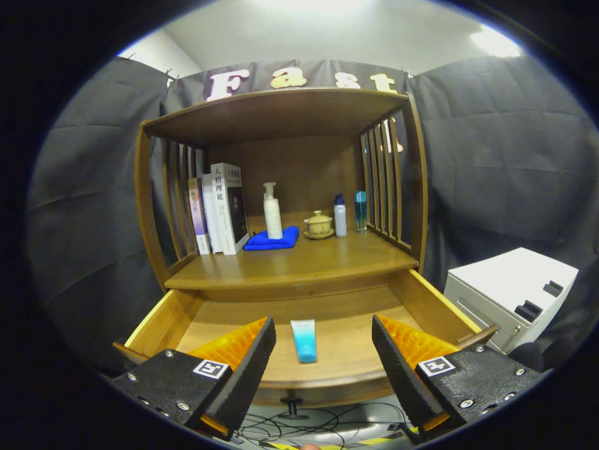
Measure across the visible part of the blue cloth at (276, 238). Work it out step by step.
Real span ~ 15.3 cm
Edge pixels: (244, 245), (297, 235)
Apparent span = sqrt((297 - 244)**2 + (245 - 235)**2) = 54 px
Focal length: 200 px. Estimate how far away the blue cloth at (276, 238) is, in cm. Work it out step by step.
Distance from the camera = focal length * real span / apparent span = 200 * 15.3 / 54 = 56.7 cm
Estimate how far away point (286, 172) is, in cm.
63.5
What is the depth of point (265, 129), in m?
0.477
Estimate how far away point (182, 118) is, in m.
0.270
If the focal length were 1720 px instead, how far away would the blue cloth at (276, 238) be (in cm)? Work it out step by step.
Distance from the camera = focal length * real span / apparent span = 1720 * 15.3 / 54 = 487.3 cm
